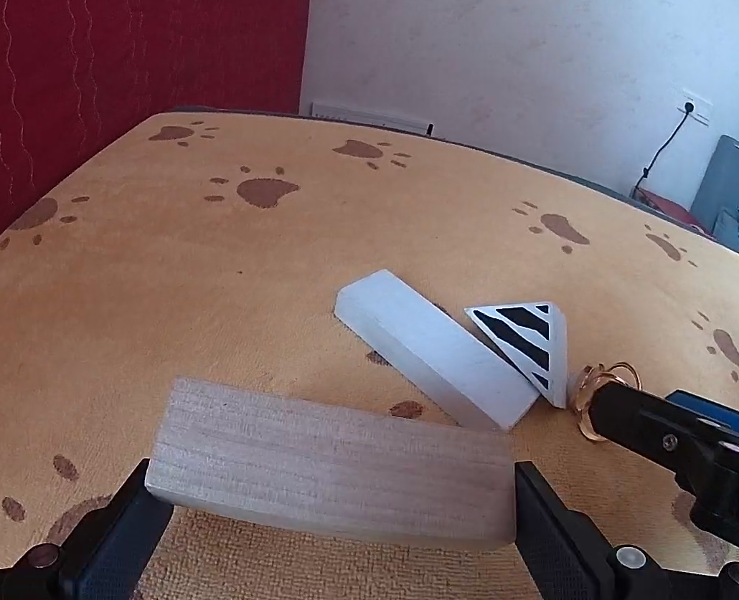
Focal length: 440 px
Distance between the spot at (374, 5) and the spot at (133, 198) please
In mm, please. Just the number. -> 1280
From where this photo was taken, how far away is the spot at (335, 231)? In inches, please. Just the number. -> 9.9
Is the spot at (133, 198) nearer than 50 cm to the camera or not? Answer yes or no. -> yes
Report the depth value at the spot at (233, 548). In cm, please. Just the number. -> 11.0
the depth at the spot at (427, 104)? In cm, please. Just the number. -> 136.7
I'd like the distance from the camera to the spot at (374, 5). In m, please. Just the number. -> 1.175
